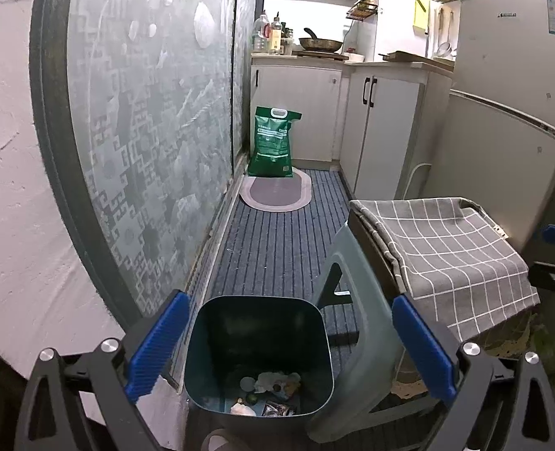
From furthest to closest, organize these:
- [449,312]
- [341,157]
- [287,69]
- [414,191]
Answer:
[341,157] > [287,69] > [414,191] > [449,312]

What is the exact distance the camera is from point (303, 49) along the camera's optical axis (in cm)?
148.2

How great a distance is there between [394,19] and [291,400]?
185.7 centimetres

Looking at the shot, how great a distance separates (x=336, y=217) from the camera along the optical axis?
120.0 cm

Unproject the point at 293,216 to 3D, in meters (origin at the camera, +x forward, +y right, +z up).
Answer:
(1.193, 0.074, 0.042)

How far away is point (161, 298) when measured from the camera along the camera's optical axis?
0.490 metres

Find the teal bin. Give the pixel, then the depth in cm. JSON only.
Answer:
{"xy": [208, 344], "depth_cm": 45.7}

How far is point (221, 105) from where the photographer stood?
2.821ft

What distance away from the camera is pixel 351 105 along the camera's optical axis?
4.269ft

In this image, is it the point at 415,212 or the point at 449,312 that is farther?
the point at 415,212

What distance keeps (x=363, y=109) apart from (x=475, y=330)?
43.94 inches

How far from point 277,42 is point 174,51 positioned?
1135mm

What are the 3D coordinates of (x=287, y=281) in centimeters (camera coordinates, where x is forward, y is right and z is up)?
(86.7, 3.2, -19.3)

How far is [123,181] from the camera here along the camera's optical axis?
0.337 m

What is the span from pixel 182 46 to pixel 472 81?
683 mm

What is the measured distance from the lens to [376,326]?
0.275 metres

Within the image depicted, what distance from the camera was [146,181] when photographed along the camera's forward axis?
411 mm

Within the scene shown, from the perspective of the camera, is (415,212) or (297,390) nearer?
(415,212)
